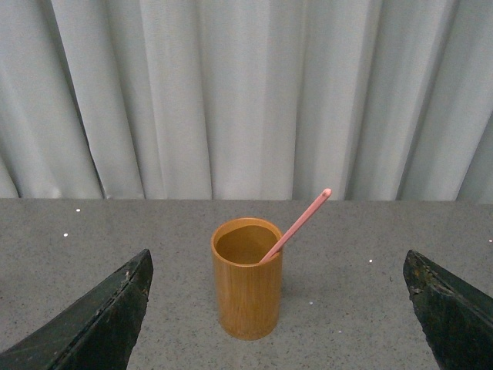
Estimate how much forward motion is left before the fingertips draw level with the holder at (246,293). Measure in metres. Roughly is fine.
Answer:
0.16 metres
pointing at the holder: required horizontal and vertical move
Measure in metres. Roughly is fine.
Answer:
0.01 metres left; 0.20 metres down
